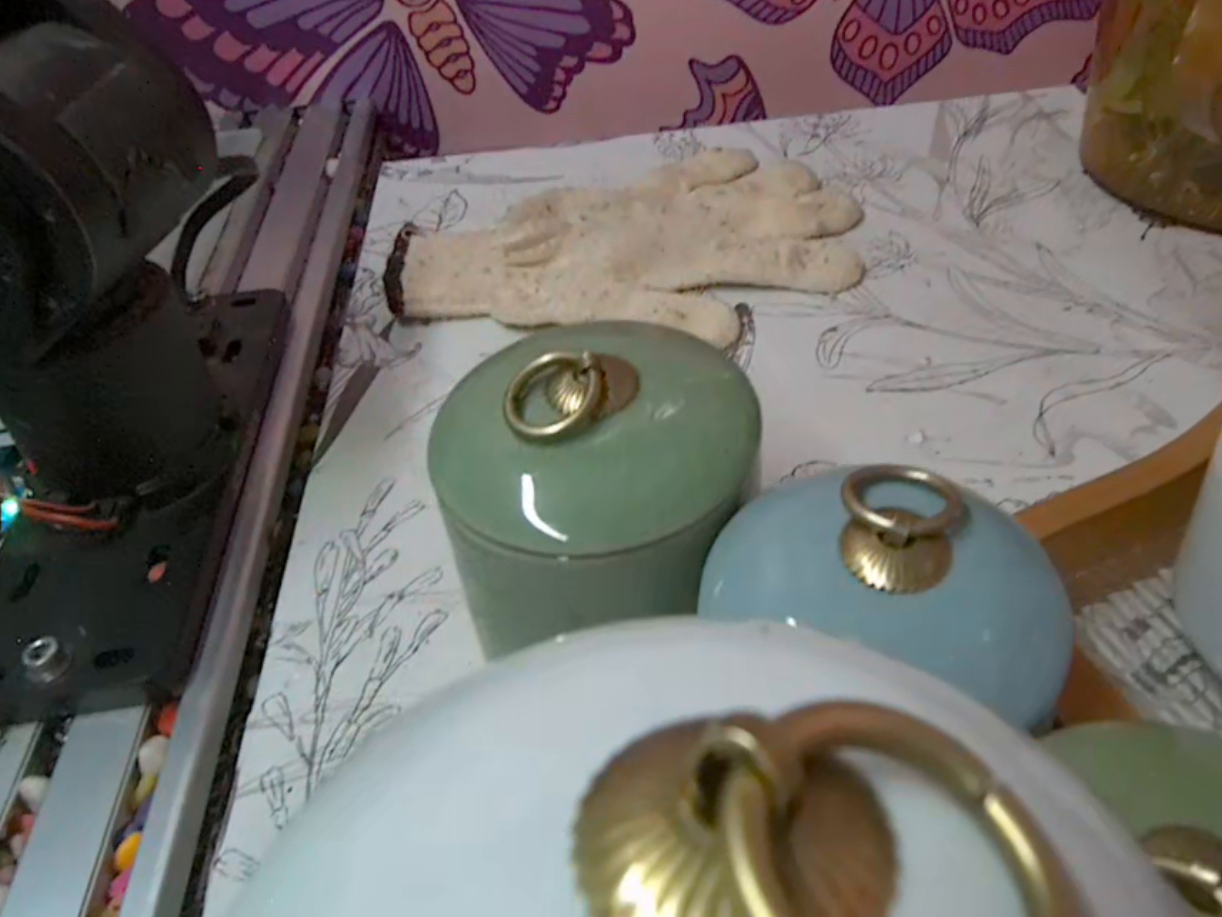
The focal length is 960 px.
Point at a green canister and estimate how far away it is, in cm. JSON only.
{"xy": [594, 443], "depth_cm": 21.4}
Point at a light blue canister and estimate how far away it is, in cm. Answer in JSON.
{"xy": [870, 556], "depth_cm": 19.0}
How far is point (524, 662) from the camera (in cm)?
7.8
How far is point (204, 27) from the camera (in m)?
0.562
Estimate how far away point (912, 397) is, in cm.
36.8
